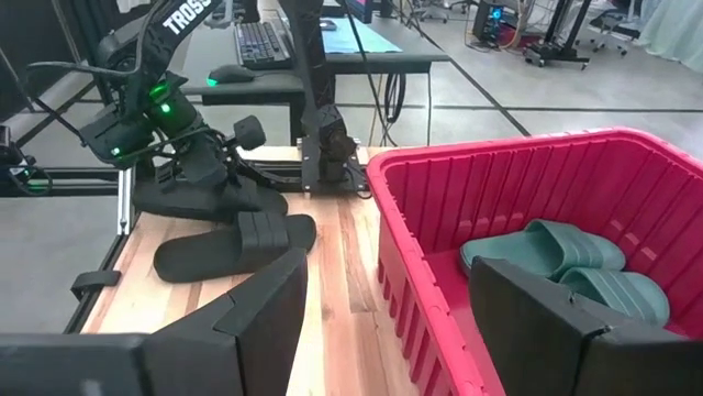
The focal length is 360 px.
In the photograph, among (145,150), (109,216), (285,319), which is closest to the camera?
(285,319)

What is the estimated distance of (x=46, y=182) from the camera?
0.680m

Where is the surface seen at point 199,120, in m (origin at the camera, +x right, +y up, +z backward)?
(-0.220, 0.115, -0.510)

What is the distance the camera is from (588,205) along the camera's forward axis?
61.2 centimetres

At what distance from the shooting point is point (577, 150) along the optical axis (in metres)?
0.544

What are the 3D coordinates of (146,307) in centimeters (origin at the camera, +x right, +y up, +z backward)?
(-29.2, -15.2, -50.2)

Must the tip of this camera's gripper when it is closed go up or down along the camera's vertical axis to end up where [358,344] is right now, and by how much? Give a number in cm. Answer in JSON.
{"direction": "down", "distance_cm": 17.8}

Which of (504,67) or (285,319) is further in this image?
(504,67)

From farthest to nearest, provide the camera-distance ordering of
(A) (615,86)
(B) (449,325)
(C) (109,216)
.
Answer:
(A) (615,86) > (C) (109,216) > (B) (449,325)

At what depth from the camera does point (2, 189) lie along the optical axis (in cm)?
64.3

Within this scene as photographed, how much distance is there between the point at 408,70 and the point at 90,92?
3040 millimetres

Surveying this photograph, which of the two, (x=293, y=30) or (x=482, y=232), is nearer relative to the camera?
(x=293, y=30)

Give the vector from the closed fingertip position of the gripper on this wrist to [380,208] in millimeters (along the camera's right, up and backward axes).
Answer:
(22, 9, -301)

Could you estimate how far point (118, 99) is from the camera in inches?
17.22

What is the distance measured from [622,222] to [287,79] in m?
0.867

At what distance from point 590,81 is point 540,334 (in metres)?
4.873

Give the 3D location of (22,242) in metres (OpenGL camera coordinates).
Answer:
(-1.554, -0.198, -1.660)

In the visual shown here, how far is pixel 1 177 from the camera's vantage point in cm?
62.9

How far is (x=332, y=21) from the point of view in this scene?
124.9 cm

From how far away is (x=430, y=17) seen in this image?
5.735 meters

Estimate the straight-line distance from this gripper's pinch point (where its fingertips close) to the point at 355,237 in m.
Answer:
0.538

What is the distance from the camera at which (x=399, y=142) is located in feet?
8.617

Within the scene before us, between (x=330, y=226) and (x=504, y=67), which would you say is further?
(x=504, y=67)

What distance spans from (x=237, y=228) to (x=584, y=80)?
4.618m

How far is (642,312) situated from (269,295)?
579mm

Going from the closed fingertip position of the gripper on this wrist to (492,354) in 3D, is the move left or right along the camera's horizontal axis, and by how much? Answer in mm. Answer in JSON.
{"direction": "right", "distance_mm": 25}

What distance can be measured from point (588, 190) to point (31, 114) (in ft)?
11.260
